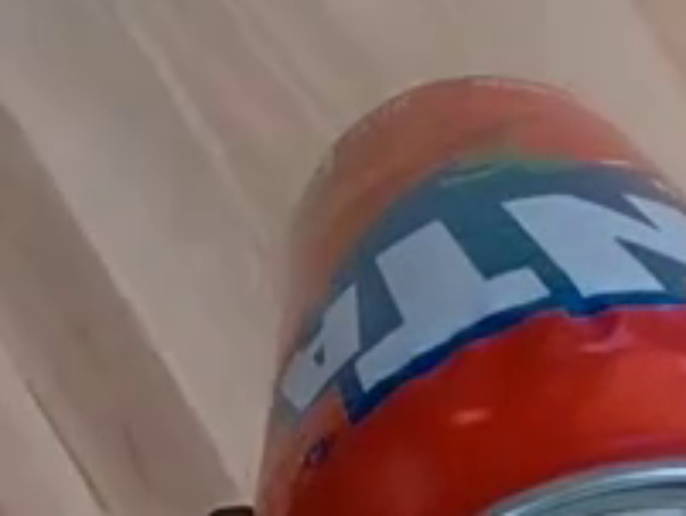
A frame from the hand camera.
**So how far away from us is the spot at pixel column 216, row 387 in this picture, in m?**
0.377

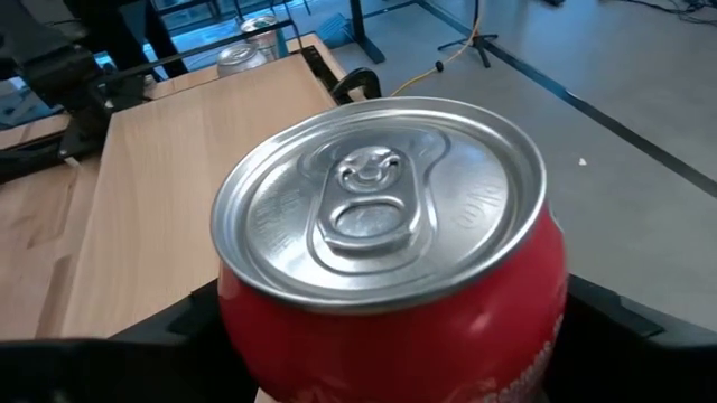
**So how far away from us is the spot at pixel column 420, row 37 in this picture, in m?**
2.463

